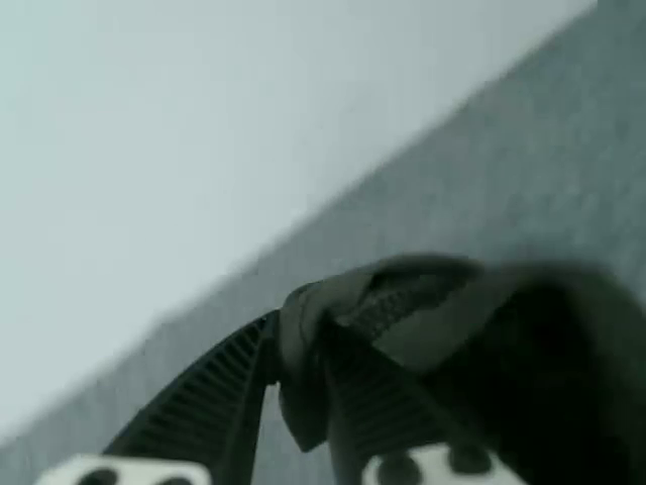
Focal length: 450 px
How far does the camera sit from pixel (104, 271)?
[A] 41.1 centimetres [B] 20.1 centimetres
[A] 41.1 centimetres
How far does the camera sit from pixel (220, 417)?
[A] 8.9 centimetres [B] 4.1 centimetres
[A] 8.9 centimetres
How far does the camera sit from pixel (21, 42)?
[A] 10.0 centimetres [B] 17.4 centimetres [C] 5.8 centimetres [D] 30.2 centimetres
[D] 30.2 centimetres
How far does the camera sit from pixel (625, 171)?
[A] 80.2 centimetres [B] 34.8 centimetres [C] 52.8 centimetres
[B] 34.8 centimetres
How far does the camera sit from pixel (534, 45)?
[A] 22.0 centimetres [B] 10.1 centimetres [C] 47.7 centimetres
[C] 47.7 centimetres
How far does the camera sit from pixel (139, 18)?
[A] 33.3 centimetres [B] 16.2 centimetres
[A] 33.3 centimetres
